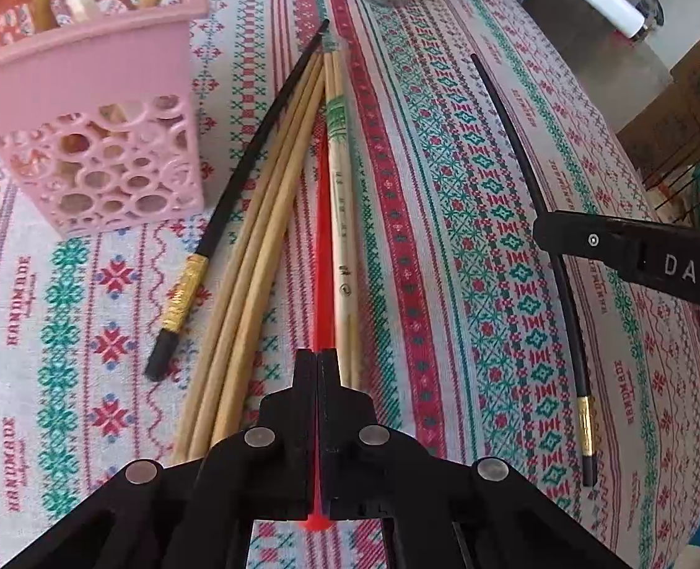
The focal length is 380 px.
closest between the point at <120, 427> and the point at <333, 430>: The point at <333, 430>
the point at <582, 460> vs the point at <210, 395> nearer: The point at <210, 395>
nearest pick (the point at <346, 479>, the point at <136, 156>): The point at <346, 479>
